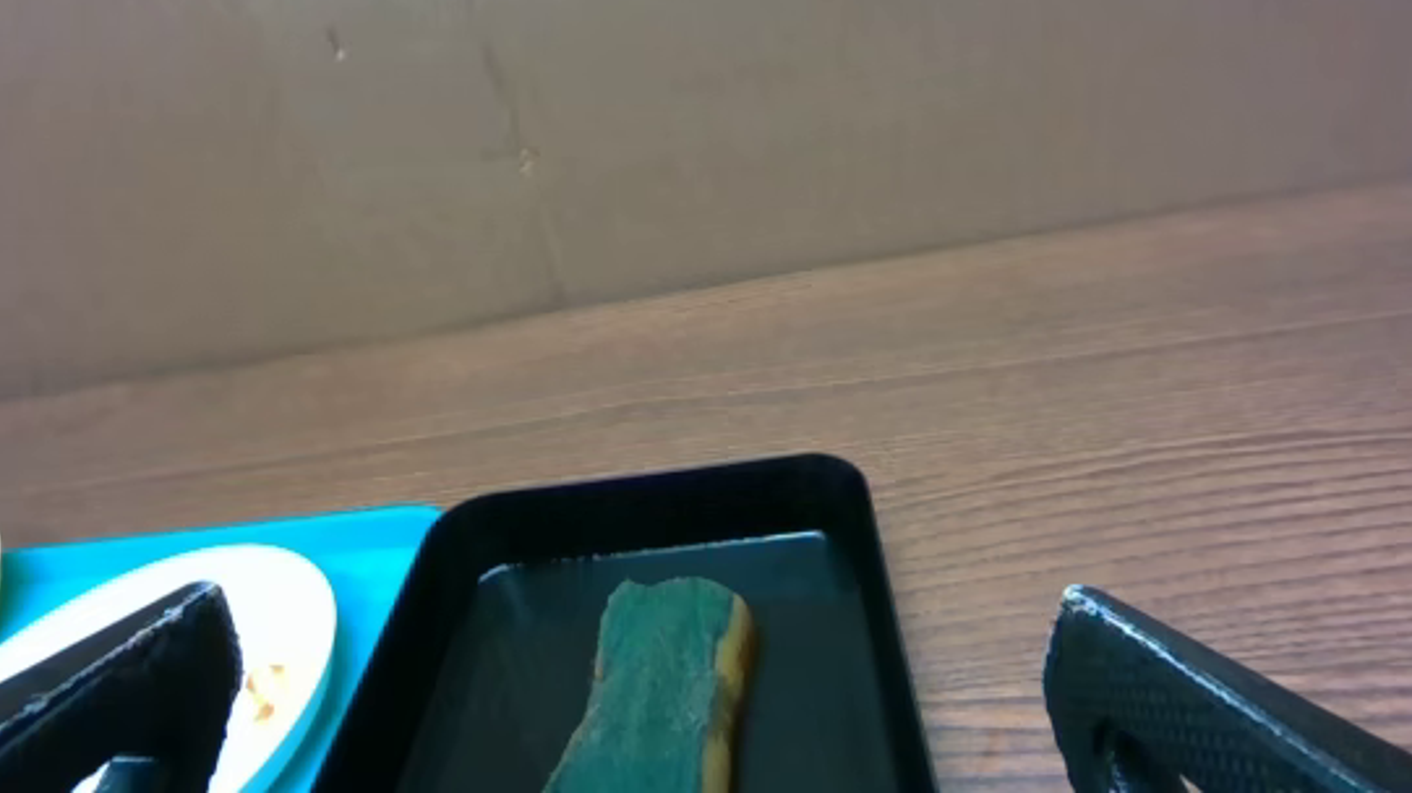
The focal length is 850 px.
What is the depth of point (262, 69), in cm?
58.7
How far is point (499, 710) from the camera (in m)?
0.32
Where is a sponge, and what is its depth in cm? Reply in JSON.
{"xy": [677, 632], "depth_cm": 29.8}
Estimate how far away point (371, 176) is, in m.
0.62
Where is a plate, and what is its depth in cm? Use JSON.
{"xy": [275, 588], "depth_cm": 38.9}
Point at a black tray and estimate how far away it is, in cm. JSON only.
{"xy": [463, 718], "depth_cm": 31.6}
